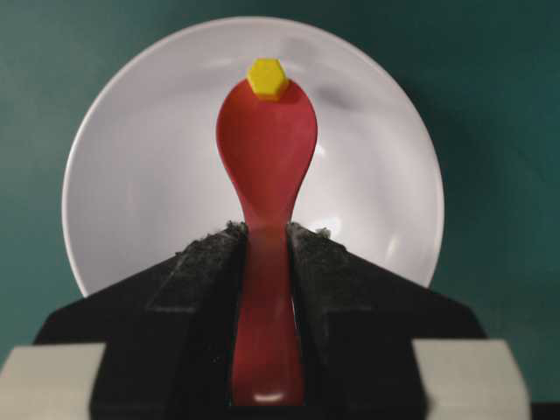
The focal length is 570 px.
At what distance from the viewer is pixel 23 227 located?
30.0 cm

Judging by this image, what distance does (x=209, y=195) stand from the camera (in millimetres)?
273

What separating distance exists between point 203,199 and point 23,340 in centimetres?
12.8

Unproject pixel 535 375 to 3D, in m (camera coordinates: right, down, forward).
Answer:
(0.125, 0.076, 0.276)

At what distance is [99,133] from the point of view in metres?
0.236

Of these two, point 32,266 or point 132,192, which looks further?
point 32,266

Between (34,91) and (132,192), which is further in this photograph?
(34,91)

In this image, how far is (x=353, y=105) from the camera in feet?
0.809

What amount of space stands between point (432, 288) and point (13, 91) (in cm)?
23.8

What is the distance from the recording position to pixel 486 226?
27.5cm

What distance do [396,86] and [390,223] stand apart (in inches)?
2.35

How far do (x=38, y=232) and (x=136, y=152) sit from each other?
89 millimetres

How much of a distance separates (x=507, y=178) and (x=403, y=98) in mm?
86

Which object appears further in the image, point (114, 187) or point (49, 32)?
point (49, 32)

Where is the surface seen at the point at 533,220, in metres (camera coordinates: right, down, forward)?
(0.124, 0.001, 0.274)

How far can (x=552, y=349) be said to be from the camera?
27.5cm

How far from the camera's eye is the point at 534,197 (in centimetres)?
27.4

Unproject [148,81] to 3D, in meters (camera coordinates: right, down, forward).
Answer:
(-0.054, -0.057, 0.238)

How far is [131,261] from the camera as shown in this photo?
0.258 metres

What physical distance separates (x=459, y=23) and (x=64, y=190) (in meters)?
0.198

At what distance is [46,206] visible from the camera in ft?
0.980
